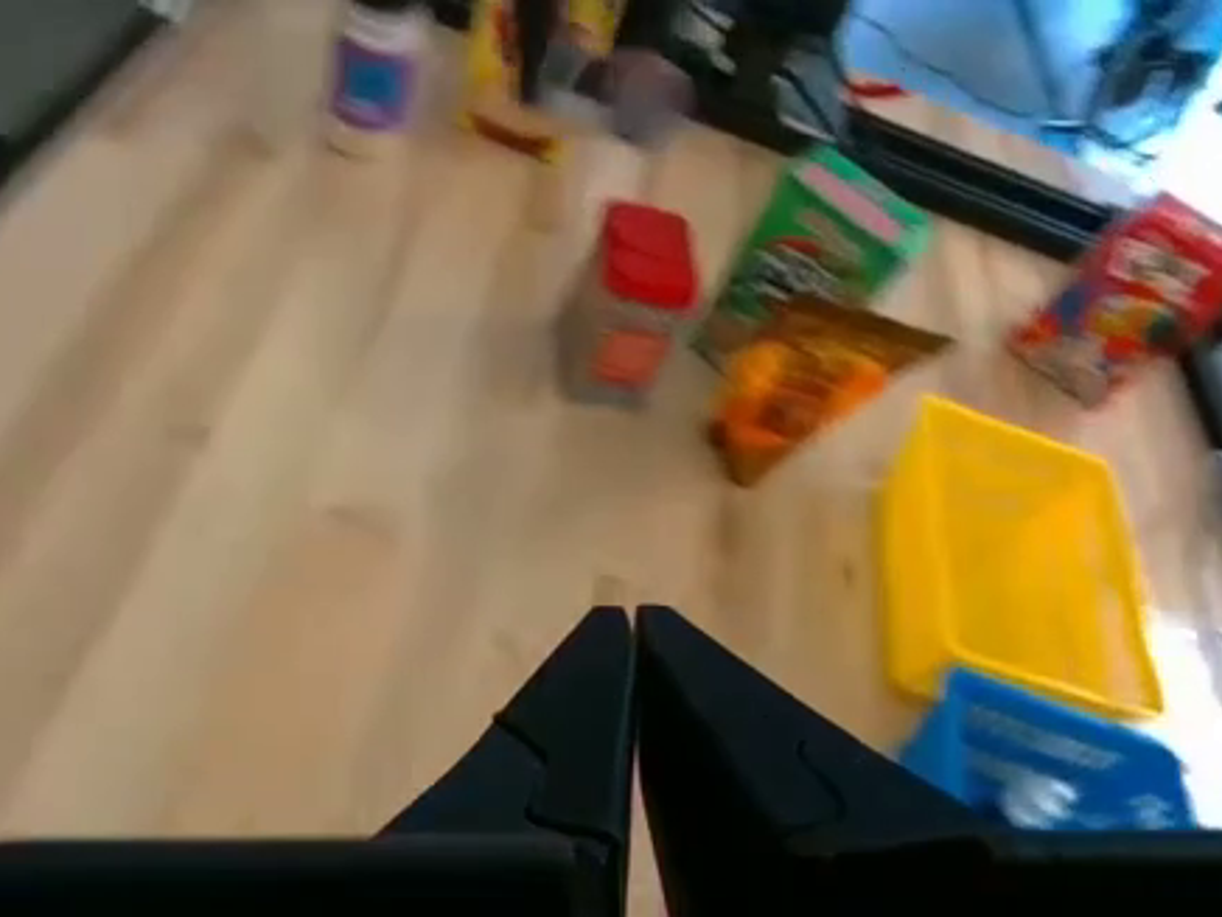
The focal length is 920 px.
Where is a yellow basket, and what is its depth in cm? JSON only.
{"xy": [1007, 551], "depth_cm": 49.2}
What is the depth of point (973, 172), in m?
0.71
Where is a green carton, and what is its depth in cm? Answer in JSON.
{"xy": [839, 234], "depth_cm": 42.8}
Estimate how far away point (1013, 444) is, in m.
0.47
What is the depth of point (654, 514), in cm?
43.8
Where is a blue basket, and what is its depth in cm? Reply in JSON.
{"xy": [1001, 738], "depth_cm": 37.7}
